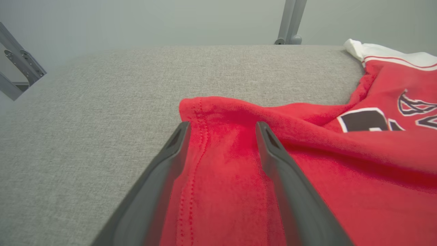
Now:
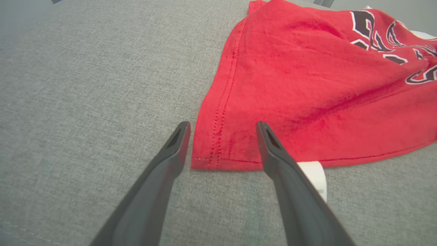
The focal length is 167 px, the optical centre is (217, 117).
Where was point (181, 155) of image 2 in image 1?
on the gripper
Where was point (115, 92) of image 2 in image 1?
out of view
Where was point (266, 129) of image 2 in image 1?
on the gripper
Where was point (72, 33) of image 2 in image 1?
out of view
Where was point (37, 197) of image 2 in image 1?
out of view
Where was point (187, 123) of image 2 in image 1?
moved
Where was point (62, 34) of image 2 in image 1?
out of view
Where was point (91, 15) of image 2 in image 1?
out of view
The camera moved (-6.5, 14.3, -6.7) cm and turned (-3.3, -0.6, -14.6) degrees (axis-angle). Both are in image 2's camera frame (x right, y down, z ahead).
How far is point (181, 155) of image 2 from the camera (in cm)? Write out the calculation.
Same point in image 1: it moves with the camera, so can't triangulate
Depth: about 8.6 cm
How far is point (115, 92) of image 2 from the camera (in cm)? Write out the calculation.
Same point in image 1: out of view, so can't triangulate
Depth: about 13.6 cm
